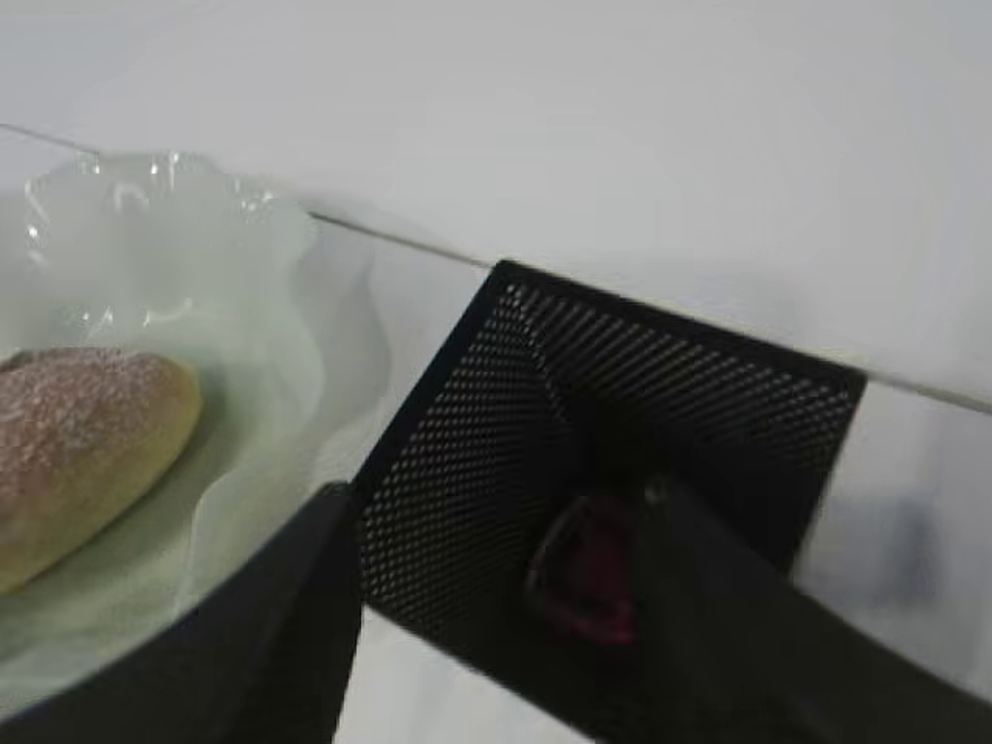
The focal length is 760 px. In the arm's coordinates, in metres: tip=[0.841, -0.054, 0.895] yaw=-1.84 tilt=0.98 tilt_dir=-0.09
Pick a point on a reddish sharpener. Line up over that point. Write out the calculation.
Reddish sharpener: pixel (589, 572)
Spot straight below the gripper: (577, 616)
Error right in the image ~ 0.004 m
Error up in the image ~ 0.012 m
Image right, in the arm's axes = (cos(yaw), sin(yaw)) = (cos(-1.84), sin(-1.84)) = (-0.266, -0.964)
Image up, in the arm's axes = (-sin(yaw), cos(yaw)) = (0.964, -0.266)
Move = error right * image right + error up * image up = 0.004 * (-0.266, -0.964) + 0.012 * (0.964, -0.266) = (0.011, -0.007) m
Goal = tip + move = (0.841, -0.054) + (0.011, -0.007) = (0.852, -0.061) m
Distance to move = sqrt(0.011**2 + (-0.007)**2) = 0.013 m
Lined up before moving (within 0.02 m)? 0.013 < 0.02, so yes
